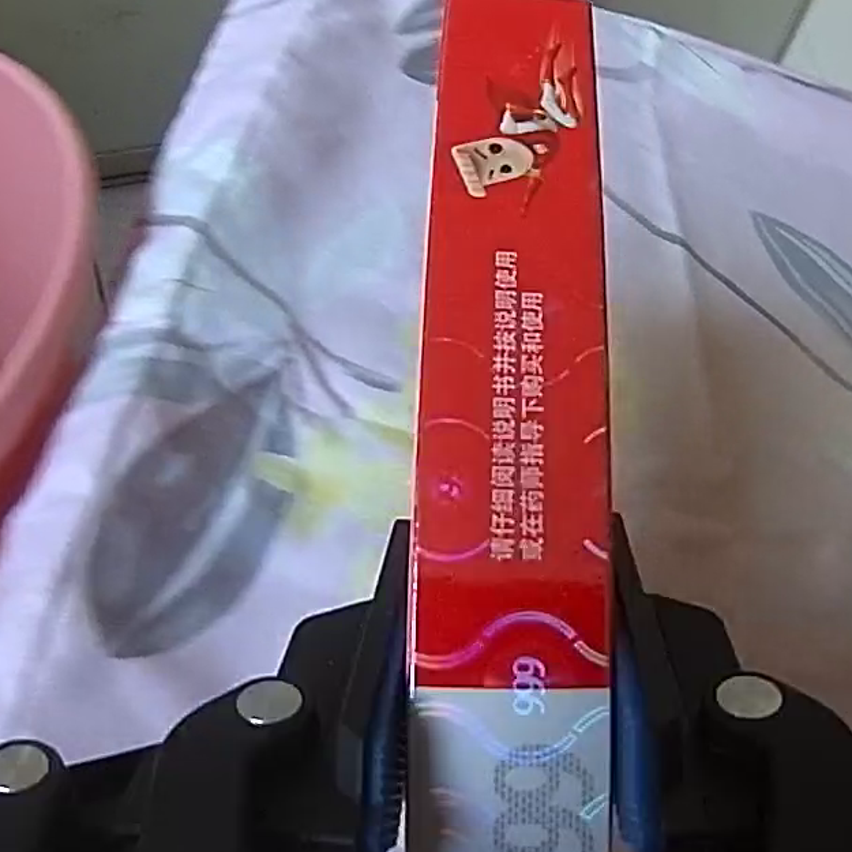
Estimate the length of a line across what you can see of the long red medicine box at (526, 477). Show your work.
Physical size ≈ 2.2 cm
Opposite edges: (415, 477), (608, 477)
Apparent size = 608 - 415 = 193 px
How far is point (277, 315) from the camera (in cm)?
20.3
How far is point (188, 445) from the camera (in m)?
0.17
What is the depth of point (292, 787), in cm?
7.1
